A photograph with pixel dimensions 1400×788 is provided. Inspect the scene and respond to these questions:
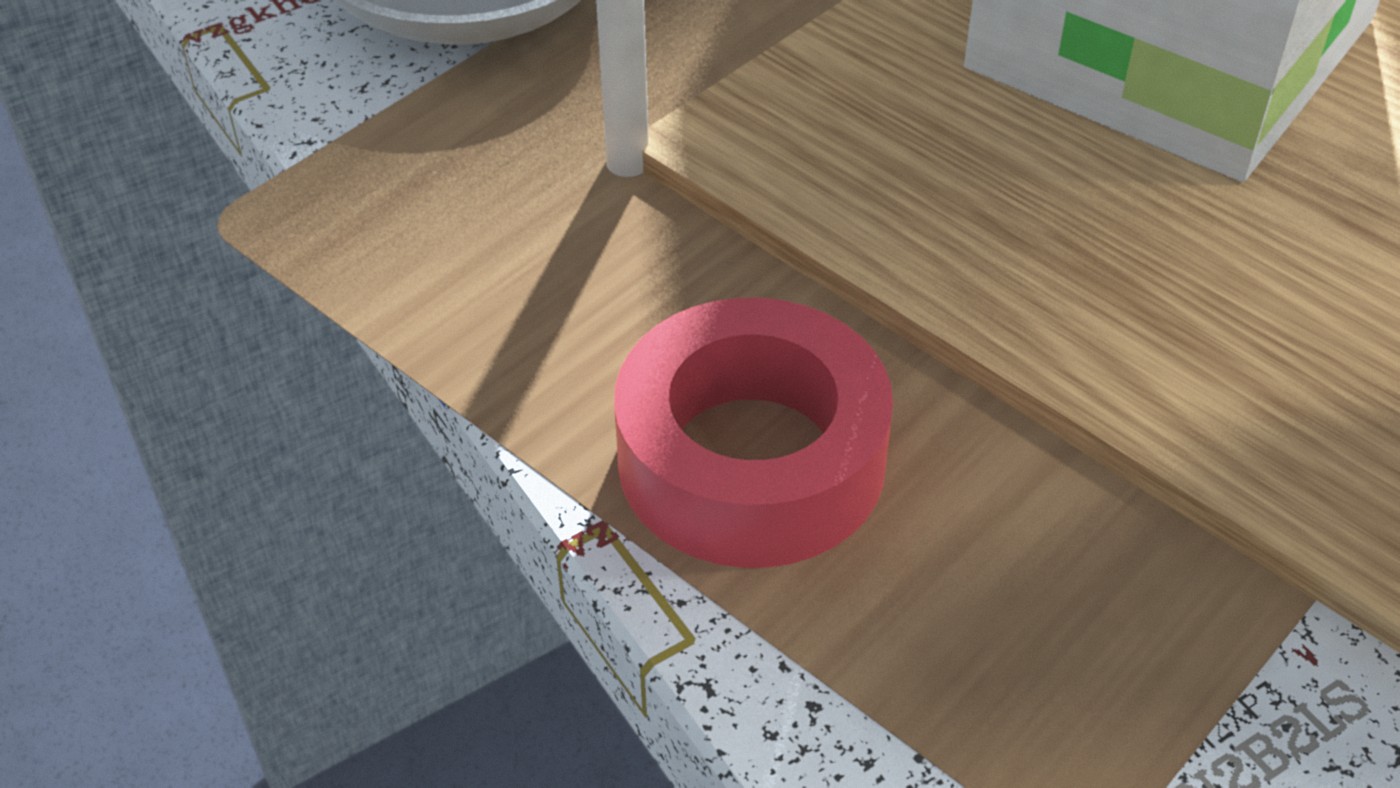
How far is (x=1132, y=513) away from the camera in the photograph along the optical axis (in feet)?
1.061

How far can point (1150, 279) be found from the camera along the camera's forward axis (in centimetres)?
35.7

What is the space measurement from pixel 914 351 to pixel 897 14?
110mm

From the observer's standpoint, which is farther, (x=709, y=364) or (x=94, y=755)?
(x=94, y=755)

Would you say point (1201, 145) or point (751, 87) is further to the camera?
point (751, 87)

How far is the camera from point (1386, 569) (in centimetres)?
30.6

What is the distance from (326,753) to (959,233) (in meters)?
1.053

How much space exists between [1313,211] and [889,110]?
97mm

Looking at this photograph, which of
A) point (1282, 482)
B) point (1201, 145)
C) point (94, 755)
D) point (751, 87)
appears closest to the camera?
point (1282, 482)

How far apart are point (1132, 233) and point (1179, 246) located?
0.034 feet

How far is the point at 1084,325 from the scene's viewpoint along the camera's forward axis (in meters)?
0.348

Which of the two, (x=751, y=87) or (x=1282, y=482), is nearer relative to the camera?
(x=1282, y=482)

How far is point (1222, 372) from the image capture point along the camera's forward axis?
33.9 cm

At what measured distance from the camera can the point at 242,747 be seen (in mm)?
1338

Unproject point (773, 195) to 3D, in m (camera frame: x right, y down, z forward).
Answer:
(0.016, -0.044, 0.376)

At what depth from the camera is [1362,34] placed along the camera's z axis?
415mm

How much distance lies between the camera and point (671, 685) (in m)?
0.299

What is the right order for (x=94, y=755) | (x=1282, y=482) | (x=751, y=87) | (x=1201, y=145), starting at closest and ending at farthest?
(x=1282, y=482), (x=1201, y=145), (x=751, y=87), (x=94, y=755)

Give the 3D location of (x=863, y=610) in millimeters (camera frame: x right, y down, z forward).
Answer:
(30, 40, 309)

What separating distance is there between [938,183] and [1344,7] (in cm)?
10.1

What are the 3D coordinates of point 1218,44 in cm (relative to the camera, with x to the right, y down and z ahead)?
(11.0, -7.4, 35.9)

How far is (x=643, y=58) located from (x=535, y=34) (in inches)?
2.66

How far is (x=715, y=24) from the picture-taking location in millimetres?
430
